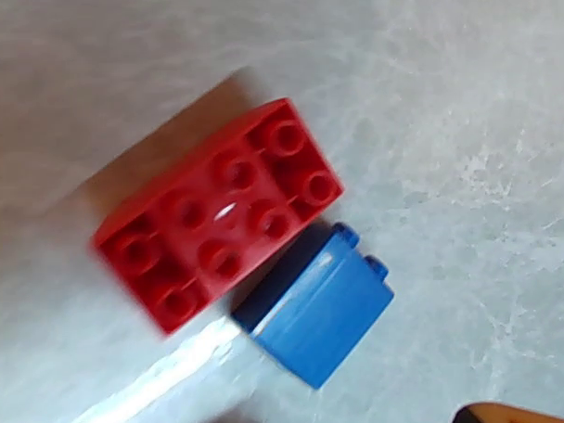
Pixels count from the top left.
Does the width of the red lego located at x=249, y=189 fall short of 0.82 inches? Answer in JSON. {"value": false}
camera frame: the location of the red lego located at x=249, y=189 relative to the dark blue lego located at x=324, y=295, as left/right, up/down, forward/back distances? Answer in inches. Positive means right and down and forward. Answer in JSON. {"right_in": -0.9, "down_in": -1.3, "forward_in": -0.6}
